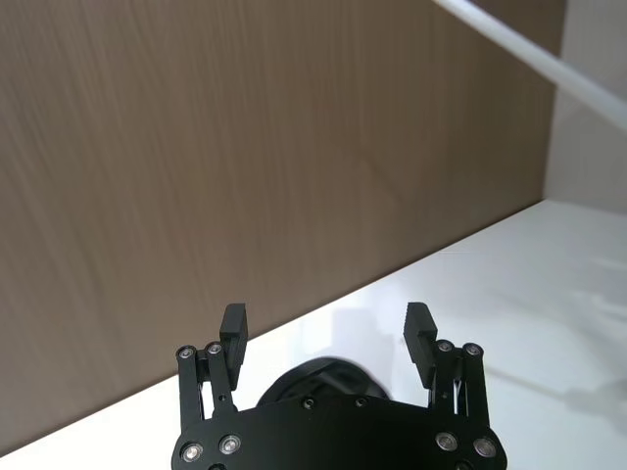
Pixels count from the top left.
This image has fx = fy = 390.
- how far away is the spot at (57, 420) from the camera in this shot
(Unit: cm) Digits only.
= 37.1
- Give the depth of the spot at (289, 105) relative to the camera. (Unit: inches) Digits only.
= 16.0
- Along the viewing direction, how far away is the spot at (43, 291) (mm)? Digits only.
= 332
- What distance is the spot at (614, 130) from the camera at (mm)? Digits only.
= 614
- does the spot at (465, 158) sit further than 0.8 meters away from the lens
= No
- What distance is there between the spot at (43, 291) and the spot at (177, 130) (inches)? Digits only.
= 7.2
